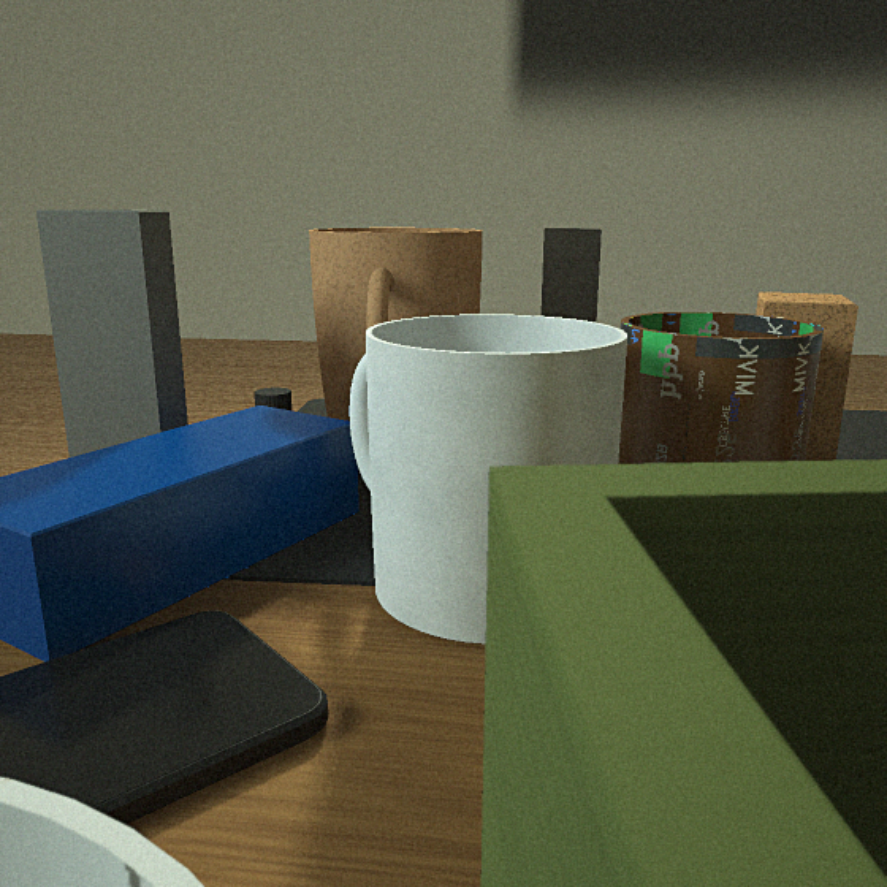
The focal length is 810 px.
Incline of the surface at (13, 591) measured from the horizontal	90 deg
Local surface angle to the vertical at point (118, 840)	90 deg
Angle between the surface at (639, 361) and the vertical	0 deg
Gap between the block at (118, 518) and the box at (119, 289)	1.9 cm
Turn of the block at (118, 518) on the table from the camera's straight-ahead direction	32 deg
